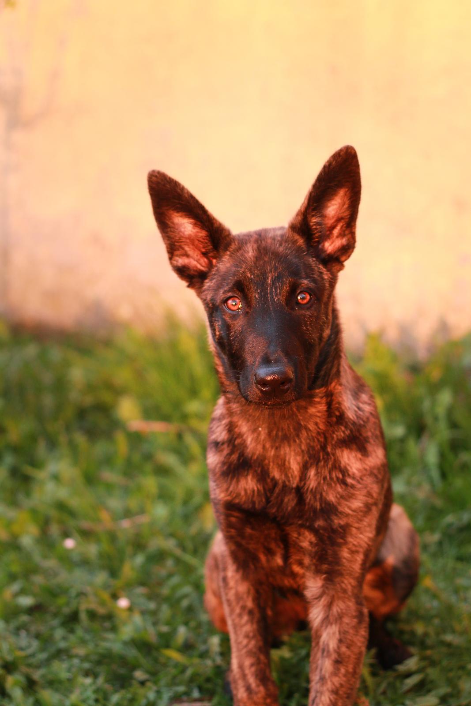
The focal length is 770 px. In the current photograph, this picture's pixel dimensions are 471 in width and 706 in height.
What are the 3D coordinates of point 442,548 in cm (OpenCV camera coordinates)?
(103, 97, 382)

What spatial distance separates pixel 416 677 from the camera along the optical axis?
2.94m

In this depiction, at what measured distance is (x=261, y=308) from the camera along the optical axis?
250cm

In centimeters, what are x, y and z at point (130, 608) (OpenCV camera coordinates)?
(-49, 119, 359)

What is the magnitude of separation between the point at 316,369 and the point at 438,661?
1373 millimetres

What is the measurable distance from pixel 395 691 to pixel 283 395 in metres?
1.38

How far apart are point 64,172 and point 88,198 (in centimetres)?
30

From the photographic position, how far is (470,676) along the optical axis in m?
2.96

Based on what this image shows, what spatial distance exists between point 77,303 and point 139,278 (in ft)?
2.25

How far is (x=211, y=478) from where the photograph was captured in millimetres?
2721

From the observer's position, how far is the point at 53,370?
18.8 ft

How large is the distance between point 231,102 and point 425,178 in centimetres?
148

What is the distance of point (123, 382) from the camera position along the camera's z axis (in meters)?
5.25

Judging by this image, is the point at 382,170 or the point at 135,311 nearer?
the point at 382,170

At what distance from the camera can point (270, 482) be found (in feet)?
8.54

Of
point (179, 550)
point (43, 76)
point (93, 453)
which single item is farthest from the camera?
point (43, 76)

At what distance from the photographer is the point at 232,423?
2744mm

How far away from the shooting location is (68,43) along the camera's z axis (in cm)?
590

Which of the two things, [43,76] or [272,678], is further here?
[43,76]

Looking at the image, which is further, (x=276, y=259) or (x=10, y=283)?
(x=10, y=283)

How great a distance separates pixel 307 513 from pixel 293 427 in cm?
30

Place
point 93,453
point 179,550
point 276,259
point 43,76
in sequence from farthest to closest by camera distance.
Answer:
point 43,76 > point 93,453 > point 179,550 > point 276,259

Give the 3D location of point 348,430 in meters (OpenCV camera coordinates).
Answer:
(0.39, 0.27, 2.64)
